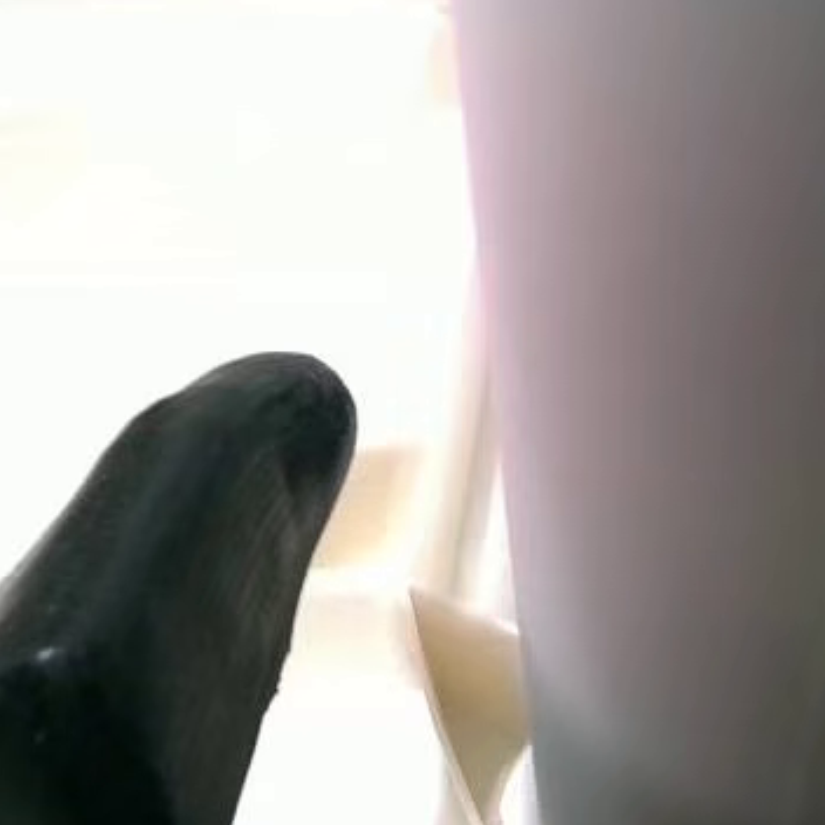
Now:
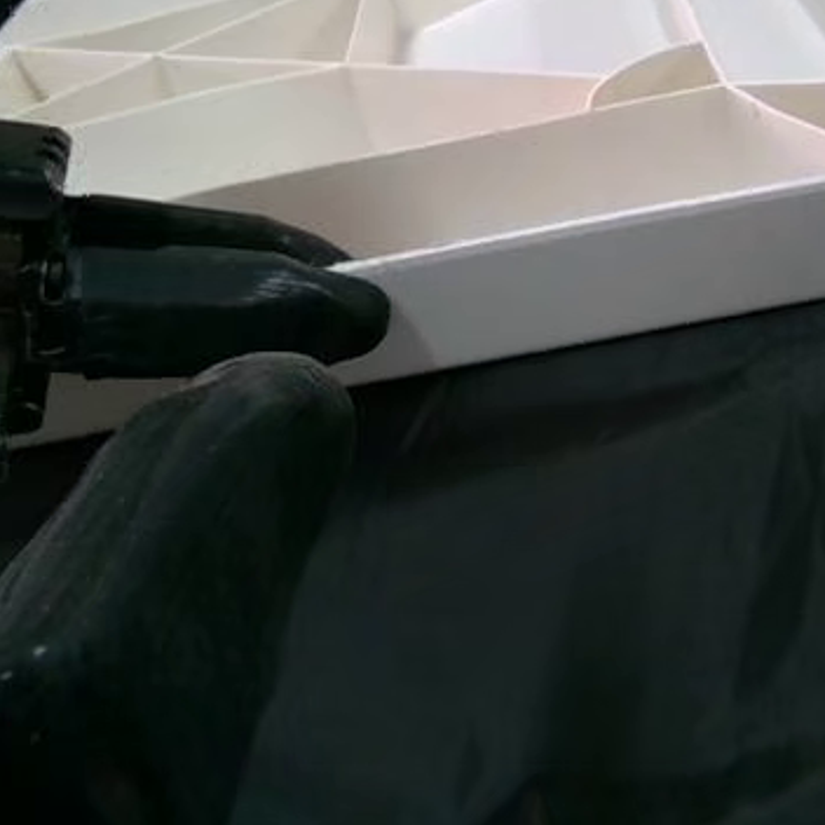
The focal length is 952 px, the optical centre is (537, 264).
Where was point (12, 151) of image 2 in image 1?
out of view
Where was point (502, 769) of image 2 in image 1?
out of view
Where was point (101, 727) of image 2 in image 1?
on the gripper
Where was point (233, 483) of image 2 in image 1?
on the gripper
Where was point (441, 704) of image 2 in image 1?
out of view
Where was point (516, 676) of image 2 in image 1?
out of view
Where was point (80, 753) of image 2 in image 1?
on the gripper
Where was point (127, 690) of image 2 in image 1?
on the gripper
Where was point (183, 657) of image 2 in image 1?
on the gripper
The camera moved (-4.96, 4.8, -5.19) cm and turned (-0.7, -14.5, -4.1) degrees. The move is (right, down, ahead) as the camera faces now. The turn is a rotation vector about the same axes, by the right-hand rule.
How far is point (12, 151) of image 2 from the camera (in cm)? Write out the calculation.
Match in image 1: out of view, so can't triangulate
Depth: about 18.0 cm
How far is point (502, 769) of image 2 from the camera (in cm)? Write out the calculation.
Match in image 1: out of view, so can't triangulate
Depth: about 15.5 cm
